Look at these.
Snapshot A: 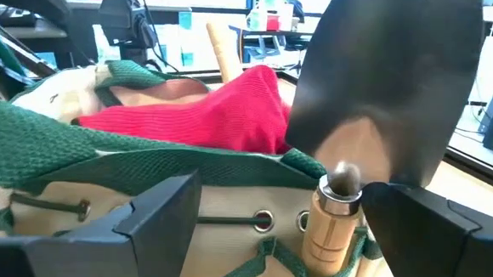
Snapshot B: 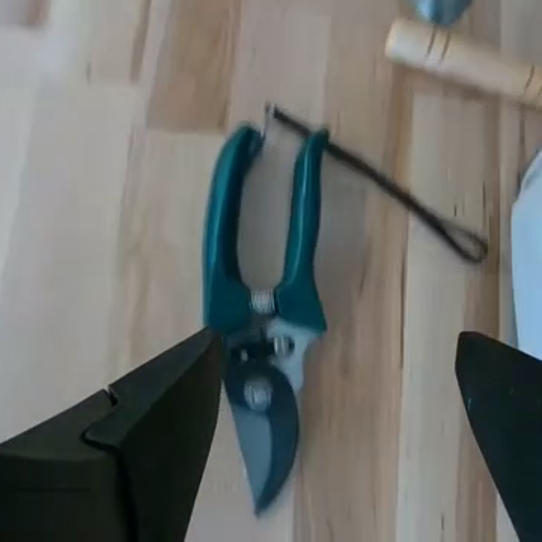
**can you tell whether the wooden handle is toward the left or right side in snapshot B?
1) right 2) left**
1

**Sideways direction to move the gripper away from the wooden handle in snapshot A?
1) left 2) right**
1

